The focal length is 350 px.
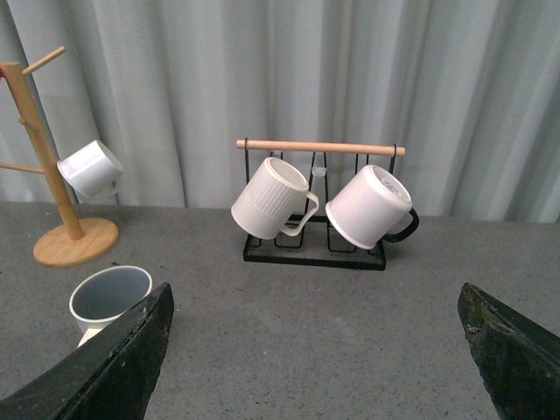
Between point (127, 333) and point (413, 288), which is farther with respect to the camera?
point (413, 288)

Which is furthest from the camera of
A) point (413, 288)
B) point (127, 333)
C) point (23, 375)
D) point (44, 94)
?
point (44, 94)

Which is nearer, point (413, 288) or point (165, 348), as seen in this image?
point (165, 348)

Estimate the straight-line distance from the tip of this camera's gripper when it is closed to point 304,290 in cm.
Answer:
41.2

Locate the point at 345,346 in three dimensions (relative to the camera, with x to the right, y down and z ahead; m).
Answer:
(0.078, 0.159, 0.419)

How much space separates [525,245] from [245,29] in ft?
1.946

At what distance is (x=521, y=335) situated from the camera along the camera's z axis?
0.248ft

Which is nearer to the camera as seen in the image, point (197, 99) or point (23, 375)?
point (23, 375)

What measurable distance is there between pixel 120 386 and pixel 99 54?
64.1cm

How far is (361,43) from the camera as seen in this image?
0.569 m

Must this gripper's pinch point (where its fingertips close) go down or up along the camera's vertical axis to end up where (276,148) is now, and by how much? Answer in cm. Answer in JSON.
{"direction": "up", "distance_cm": 12.1}

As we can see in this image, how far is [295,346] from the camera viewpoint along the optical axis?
16.51 inches

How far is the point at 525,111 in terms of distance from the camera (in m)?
0.572

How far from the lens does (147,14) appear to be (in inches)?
20.59

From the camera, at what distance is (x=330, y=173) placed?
0.574 m

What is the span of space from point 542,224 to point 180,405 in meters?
0.700

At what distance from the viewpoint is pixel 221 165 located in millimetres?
656

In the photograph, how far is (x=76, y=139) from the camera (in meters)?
0.625

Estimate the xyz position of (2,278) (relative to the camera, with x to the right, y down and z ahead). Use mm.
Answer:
(-419, 97, 519)

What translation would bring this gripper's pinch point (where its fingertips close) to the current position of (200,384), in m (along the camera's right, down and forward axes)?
(-0.094, 0.162, 0.275)

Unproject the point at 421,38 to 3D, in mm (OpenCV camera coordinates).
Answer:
(229, -285, 561)

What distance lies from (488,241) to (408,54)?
351mm

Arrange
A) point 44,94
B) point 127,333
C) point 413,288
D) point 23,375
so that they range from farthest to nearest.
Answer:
point 44,94, point 413,288, point 23,375, point 127,333

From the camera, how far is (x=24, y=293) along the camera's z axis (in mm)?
492

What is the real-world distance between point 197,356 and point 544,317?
1.489ft

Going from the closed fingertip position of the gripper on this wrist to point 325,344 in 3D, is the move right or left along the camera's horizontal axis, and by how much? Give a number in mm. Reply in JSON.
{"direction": "right", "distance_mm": 47}

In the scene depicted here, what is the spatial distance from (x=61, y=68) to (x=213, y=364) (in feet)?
1.722
